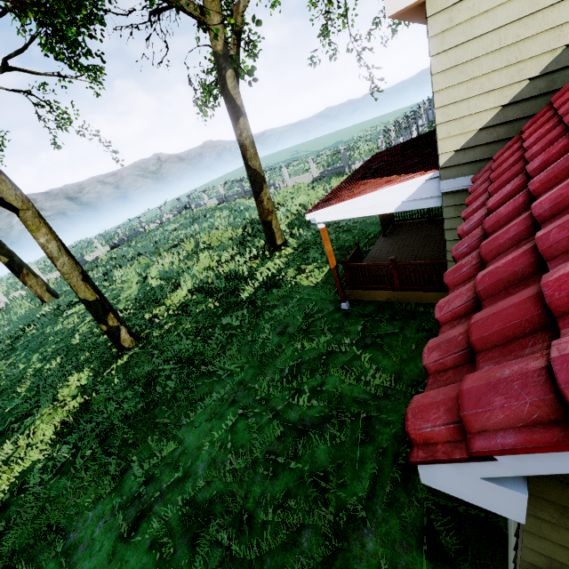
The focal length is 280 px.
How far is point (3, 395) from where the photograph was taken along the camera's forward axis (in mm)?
11672

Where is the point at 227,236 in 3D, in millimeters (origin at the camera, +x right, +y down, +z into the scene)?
(-3814, -3223, 18922)

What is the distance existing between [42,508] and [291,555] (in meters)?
5.97

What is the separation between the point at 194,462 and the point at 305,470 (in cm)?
249

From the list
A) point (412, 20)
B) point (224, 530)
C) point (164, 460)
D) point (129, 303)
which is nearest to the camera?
point (224, 530)

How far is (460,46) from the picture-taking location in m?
4.31

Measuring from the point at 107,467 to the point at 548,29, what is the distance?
11.1 m

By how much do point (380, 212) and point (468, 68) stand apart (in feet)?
9.08

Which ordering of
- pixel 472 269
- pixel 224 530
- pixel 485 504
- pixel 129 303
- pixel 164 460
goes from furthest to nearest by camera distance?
pixel 129 303, pixel 164 460, pixel 224 530, pixel 472 269, pixel 485 504

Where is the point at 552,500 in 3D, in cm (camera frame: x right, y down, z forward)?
(155, 125, 165)

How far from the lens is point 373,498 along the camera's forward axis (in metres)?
4.41

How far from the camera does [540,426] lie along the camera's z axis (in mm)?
1162

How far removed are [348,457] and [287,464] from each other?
1.16 m

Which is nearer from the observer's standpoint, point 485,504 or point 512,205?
point 485,504

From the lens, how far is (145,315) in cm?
1356

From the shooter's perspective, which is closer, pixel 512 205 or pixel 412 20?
pixel 512 205

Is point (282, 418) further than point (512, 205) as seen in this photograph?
Yes

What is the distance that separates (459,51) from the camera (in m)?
4.34

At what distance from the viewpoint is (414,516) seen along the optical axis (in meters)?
4.06

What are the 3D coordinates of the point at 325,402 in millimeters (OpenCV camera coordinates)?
(897, 2556, 6172)

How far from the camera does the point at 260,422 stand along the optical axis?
6176 millimetres

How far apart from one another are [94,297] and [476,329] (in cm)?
1209

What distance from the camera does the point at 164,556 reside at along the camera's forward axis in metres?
4.59
